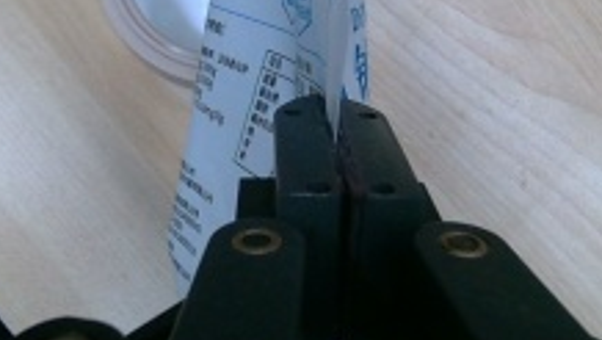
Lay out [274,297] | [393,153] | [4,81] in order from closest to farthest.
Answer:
[274,297]
[393,153]
[4,81]

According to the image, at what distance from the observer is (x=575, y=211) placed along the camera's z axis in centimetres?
27.9

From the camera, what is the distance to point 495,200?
27.6 cm

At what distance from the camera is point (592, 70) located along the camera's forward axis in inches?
11.09

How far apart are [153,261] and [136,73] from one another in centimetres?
8.4

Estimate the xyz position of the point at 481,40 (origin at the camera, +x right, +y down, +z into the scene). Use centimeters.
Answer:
(8.4, -6.1, 27.8)

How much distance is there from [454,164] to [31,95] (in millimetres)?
193

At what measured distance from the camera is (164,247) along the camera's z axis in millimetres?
265

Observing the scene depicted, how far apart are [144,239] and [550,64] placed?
0.661 feet

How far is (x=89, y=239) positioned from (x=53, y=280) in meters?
0.023

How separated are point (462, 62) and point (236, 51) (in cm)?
16.1

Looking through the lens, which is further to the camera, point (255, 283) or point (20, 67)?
point (20, 67)

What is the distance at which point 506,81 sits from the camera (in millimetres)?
279

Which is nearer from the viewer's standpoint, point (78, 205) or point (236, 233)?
point (236, 233)

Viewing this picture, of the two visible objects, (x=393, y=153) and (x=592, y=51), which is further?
(x=592, y=51)

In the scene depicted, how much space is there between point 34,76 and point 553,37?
9.43 inches

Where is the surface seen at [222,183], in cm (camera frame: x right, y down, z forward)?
(-2.0, 0.3, 15.5)

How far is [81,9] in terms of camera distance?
26.6 centimetres

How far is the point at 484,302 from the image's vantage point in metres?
0.065

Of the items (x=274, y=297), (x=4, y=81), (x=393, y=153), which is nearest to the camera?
(x=274, y=297)

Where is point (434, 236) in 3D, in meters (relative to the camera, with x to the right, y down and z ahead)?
(0.017, 0.008, 0.076)

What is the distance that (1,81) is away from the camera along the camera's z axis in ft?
0.861

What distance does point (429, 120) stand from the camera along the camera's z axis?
0.275 m
